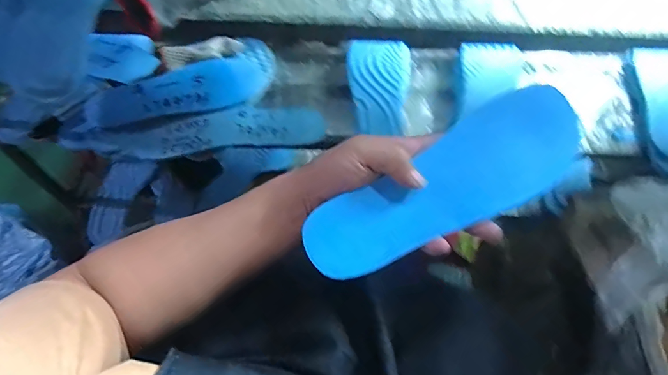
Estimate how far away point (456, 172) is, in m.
0.324
